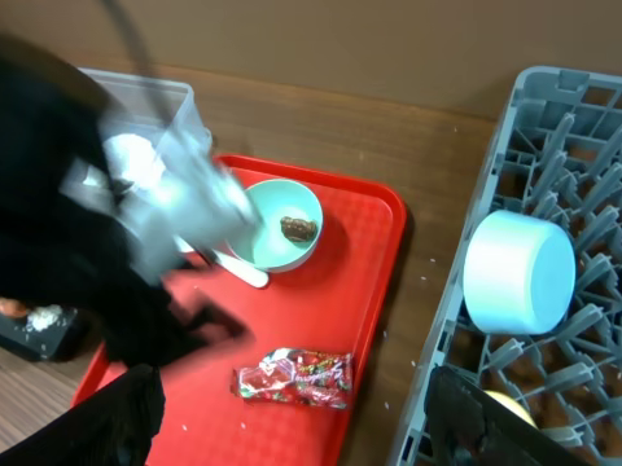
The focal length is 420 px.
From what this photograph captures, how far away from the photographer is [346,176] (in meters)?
0.551

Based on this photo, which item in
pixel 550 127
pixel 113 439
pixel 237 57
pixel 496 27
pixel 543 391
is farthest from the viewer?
pixel 237 57

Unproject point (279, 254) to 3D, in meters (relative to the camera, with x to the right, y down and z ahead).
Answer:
(-0.040, 0.027, 0.523)

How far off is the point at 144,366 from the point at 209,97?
2.172 ft

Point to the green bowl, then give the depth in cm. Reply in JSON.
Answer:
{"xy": [268, 244], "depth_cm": 53.3}

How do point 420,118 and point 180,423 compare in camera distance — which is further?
point 420,118

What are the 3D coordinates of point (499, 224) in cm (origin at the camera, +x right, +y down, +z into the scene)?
(16.6, -0.7, 37.7)

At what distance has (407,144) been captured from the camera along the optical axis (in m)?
0.585

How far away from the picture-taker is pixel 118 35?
2.363 ft

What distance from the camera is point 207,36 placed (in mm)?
644

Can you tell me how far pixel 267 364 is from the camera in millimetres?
461

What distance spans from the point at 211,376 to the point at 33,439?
436 millimetres

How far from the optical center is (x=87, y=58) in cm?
78.6

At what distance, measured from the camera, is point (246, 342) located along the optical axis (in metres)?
0.481

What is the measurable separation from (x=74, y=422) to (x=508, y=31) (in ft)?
1.780

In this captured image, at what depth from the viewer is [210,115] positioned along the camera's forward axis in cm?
66.5

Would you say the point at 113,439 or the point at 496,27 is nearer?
the point at 113,439

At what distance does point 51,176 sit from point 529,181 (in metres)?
0.503
